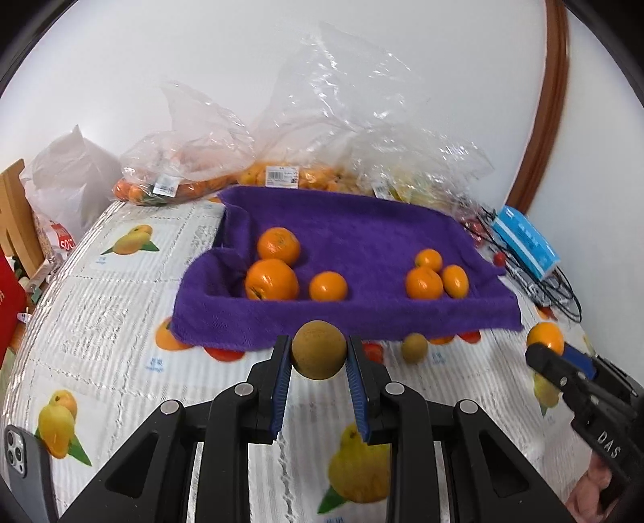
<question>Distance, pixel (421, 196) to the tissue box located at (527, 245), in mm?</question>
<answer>239 millimetres.</answer>
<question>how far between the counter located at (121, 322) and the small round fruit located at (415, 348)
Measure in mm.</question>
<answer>261 millimetres.</answer>
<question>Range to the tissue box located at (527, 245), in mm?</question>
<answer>336 millimetres.</answer>
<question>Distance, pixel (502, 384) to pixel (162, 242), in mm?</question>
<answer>415 millimetres.</answer>
